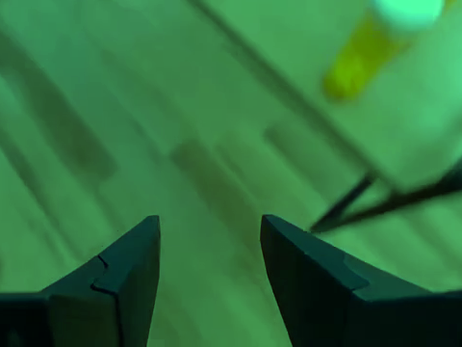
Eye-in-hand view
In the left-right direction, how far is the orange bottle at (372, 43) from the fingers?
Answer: Maybe 7.5 cm to the right.
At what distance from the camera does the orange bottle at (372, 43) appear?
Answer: Maybe 14.2 cm.
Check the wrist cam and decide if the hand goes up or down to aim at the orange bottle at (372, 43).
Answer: The gripper should go up.
